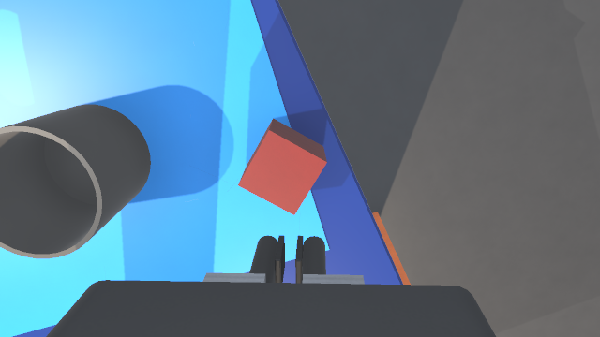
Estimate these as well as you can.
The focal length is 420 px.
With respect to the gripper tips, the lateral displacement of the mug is 7.2 inches to the left.
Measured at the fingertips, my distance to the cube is 4.4 inches.
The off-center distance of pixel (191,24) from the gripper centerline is 3.0 inches to the left.
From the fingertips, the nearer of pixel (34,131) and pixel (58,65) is pixel (34,131).
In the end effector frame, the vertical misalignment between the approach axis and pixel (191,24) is 3.3 inches up.
